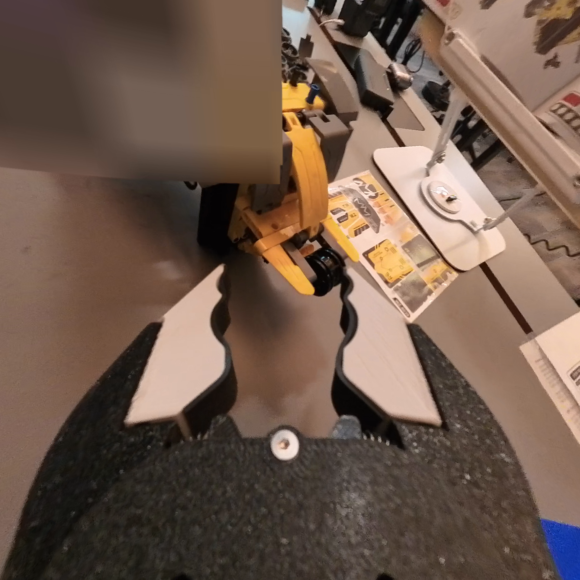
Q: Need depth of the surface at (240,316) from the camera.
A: Approximately 20.3cm
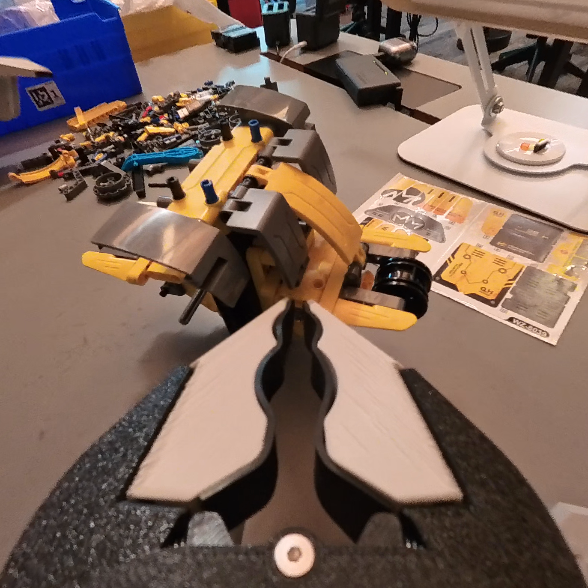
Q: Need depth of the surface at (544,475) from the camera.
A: Approximately 16.5cm
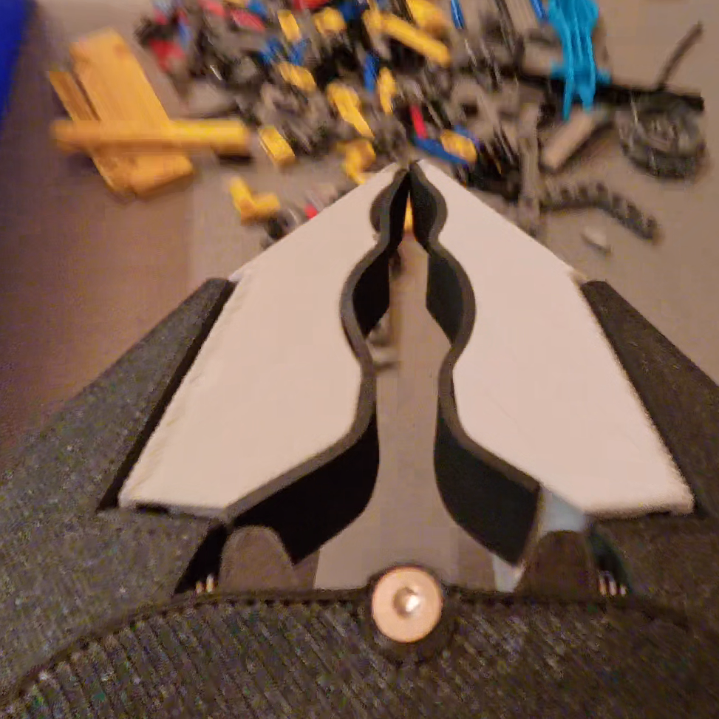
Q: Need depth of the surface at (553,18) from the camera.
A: Approximately 26.7cm
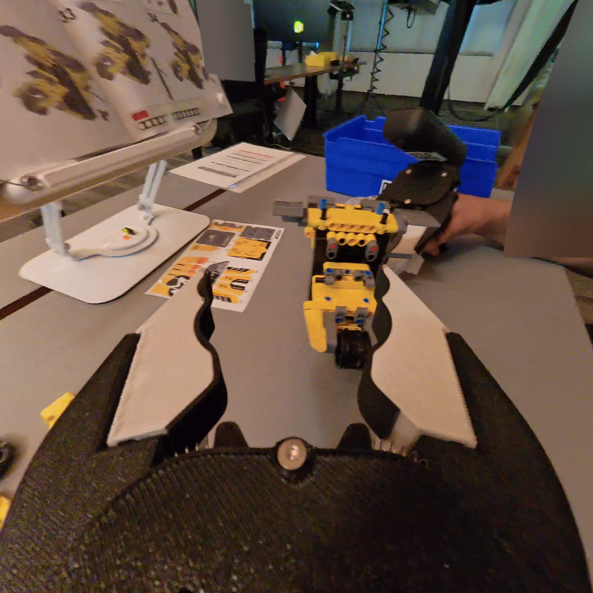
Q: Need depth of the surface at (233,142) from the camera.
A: Approximately 187.1cm
